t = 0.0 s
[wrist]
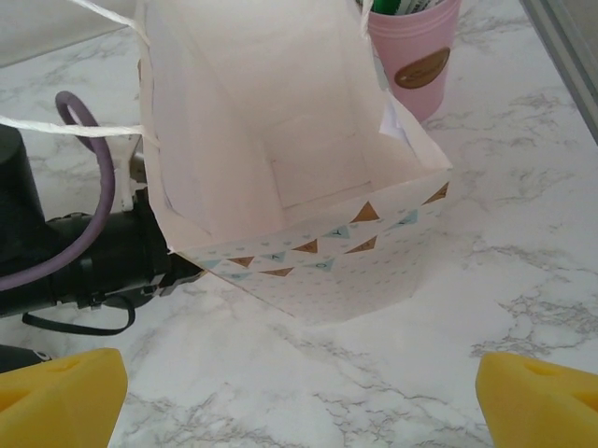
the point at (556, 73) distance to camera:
42 centimetres
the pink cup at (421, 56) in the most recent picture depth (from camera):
34 centimetres
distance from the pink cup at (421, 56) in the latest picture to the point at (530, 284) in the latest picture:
24 centimetres
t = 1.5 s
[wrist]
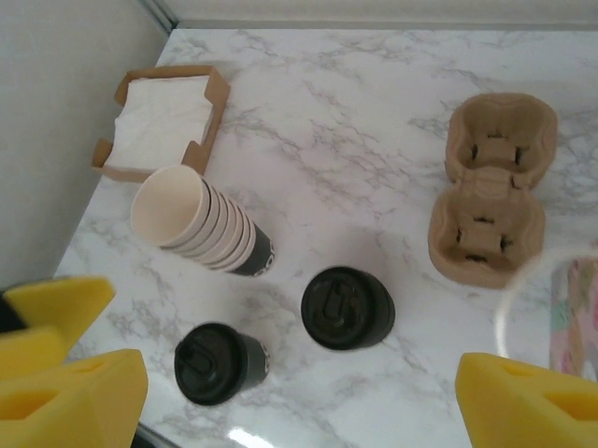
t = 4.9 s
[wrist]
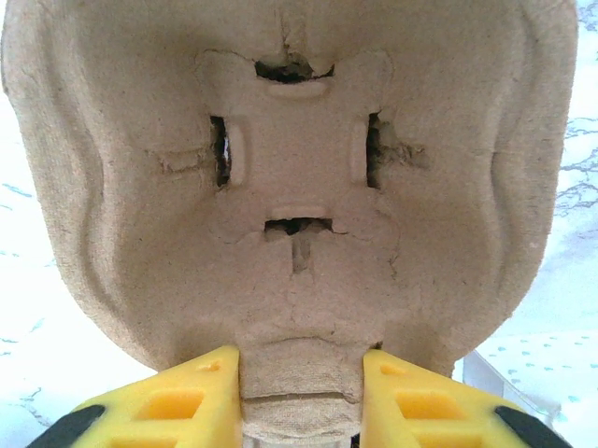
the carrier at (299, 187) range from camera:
11 centimetres
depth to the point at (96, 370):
17 centimetres
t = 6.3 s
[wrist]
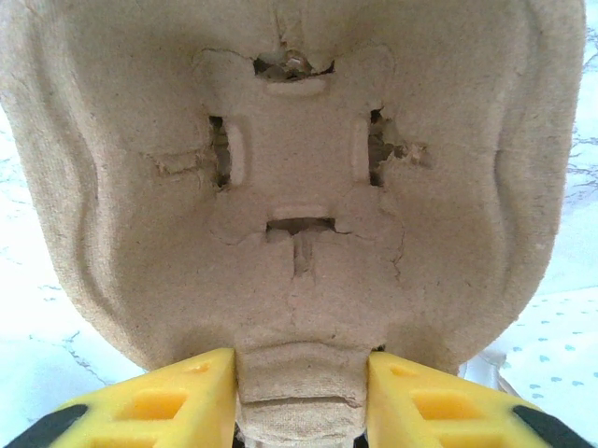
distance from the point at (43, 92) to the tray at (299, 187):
7 centimetres
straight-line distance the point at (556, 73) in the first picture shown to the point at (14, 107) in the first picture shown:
81 centimetres
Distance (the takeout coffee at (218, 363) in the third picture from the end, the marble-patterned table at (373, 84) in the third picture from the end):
46 centimetres
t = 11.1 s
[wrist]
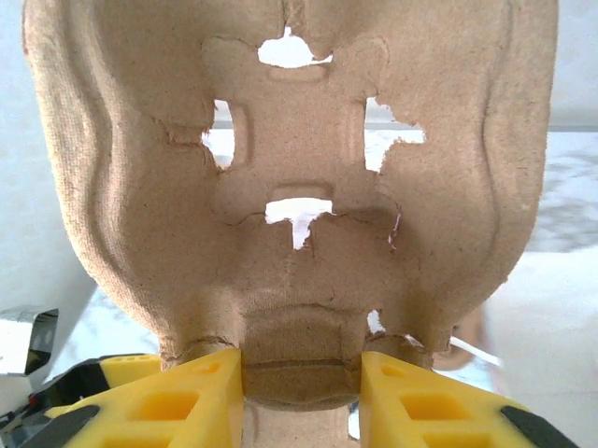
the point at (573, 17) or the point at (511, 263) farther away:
the point at (573, 17)
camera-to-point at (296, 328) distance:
9 centimetres
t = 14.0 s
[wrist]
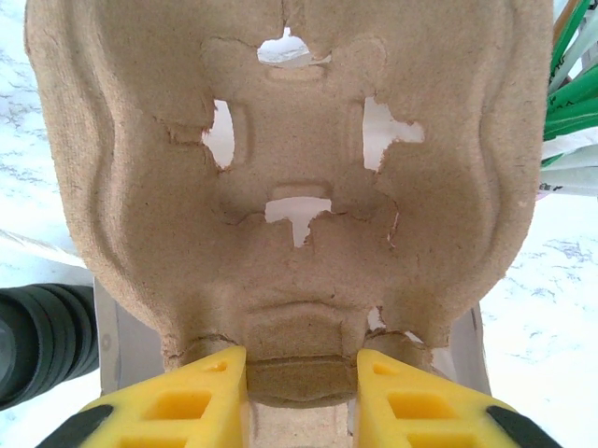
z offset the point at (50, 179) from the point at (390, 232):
30 centimetres
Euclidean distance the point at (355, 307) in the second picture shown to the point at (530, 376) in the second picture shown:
29 centimetres
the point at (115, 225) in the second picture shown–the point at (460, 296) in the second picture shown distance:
58 centimetres
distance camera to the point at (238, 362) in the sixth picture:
8 centimetres
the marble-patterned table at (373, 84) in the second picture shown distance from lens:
58 centimetres
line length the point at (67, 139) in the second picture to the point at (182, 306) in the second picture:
42 centimetres
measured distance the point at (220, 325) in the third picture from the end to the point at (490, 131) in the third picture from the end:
8 centimetres
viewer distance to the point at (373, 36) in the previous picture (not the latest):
8 centimetres
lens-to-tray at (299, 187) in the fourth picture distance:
12 centimetres
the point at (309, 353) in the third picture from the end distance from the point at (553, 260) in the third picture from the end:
18 centimetres
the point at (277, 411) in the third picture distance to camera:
9 centimetres
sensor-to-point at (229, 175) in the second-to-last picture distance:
10 centimetres
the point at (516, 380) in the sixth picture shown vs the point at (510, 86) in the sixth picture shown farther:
the point at (516, 380) in the sixth picture shown
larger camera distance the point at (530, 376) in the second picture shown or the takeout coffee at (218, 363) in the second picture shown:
the takeout coffee at (218, 363) in the second picture shown
